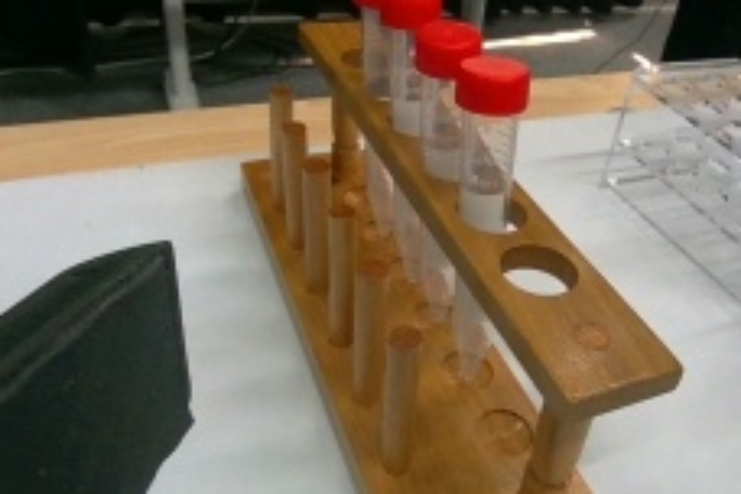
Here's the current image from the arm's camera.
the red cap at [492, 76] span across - 19 mm
